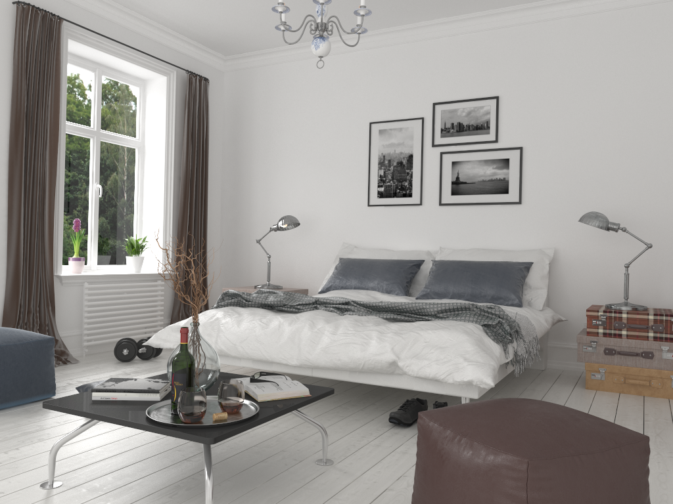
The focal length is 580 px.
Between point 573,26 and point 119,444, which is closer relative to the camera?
point 119,444

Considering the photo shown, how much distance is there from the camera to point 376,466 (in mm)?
2460

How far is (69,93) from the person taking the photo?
5.16m

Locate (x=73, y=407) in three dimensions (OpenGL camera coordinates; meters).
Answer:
(-0.95, -0.56, -2.11)

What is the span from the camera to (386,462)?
2.51 metres

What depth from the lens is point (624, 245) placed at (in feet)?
15.0

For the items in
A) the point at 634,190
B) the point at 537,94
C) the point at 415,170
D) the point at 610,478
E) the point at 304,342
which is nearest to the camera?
the point at 610,478

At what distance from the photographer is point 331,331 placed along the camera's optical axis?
3.19 metres

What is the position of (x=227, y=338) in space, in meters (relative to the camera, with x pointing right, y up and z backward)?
(-0.64, -0.51, -3.44)

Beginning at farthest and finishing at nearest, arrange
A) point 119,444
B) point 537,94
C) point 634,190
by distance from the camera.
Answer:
point 537,94, point 634,190, point 119,444

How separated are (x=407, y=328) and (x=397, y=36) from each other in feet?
11.2

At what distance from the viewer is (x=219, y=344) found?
3453 millimetres

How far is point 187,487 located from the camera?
2.19 m

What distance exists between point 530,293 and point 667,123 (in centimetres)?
166

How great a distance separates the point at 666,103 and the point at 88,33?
467 centimetres

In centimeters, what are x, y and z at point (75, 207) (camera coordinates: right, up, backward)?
(-234, 40, -523)

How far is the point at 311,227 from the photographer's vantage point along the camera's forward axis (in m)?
5.91

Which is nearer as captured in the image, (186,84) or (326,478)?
(326,478)

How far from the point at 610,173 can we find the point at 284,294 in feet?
9.06

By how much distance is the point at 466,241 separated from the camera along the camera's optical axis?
516cm

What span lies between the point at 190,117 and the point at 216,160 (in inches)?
26.0

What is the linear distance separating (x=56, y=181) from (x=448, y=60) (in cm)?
351

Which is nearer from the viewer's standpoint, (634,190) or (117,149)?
(634,190)
